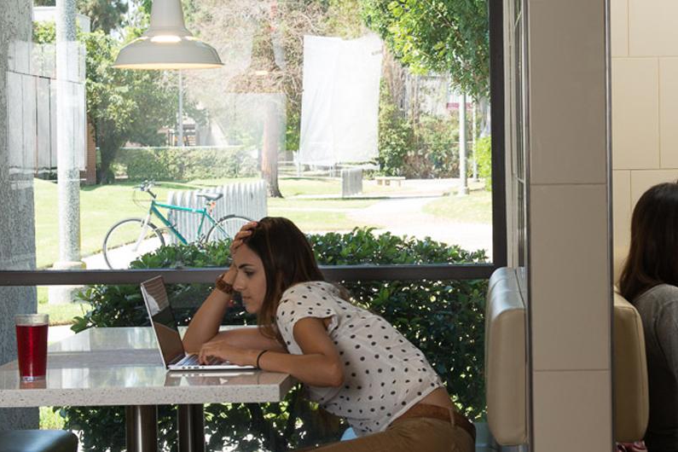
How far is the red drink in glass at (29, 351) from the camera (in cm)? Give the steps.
Opposite edges: (32, 313), (32, 381)
True size ≈ 15.1 cm
Size in the image = 381 - 313 = 68 px
Focal length ≈ 1430 px
Distance from the camera = focal length * true size / size in the image = 1430 * 15.1 / 68 = 317.5 cm
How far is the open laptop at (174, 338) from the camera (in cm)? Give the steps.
Opposite edges: (146, 279), (240, 371)
True size ≈ 30.8 cm
Size in the image = sqrt((240 - 146)^2 + (371 - 279)^2) = 132 px
Distance from the camera = focal length * true size / size in the image = 1430 * 30.8 / 132 = 333.7 cm
